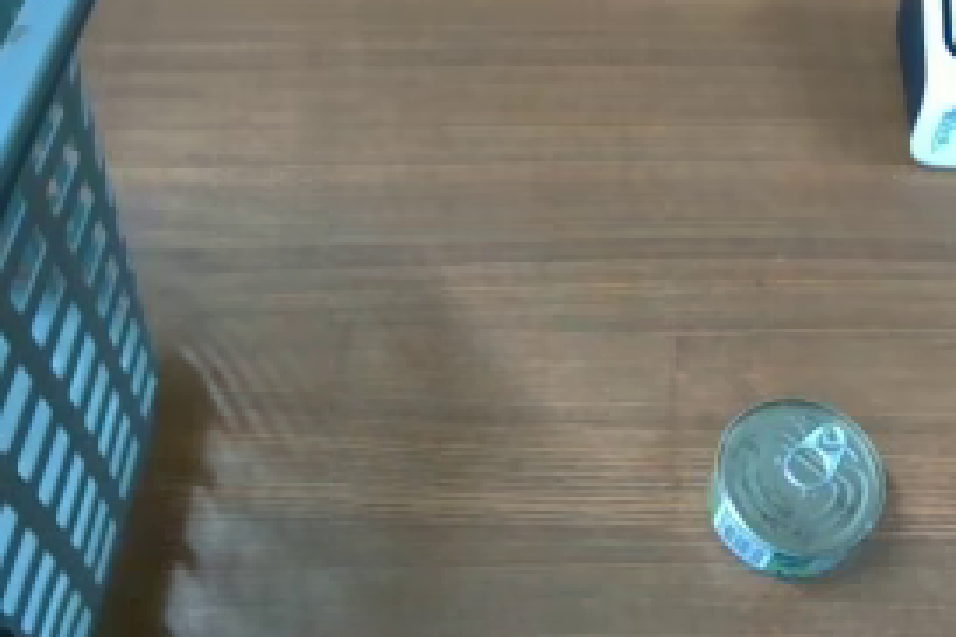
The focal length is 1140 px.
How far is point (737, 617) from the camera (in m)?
0.500
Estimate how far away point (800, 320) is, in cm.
58.7
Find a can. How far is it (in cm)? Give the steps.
Location: (800, 488)
Opposite edges: (798, 400), (798, 579)
Apparent size = 579 - 400 = 179 px
True size ≈ 7.9 cm
Depth = focal length * true size / apparent size = 1140 * 7.9 / 179 = 50.3 cm
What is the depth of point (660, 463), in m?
0.539
